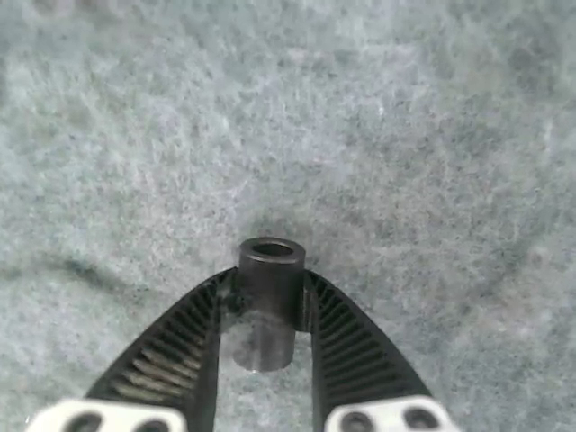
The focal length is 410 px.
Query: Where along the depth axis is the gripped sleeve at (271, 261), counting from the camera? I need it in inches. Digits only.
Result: 4.4
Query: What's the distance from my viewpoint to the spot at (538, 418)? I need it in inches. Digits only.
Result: 5.7
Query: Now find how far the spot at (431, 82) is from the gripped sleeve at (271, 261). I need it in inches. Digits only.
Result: 2.8
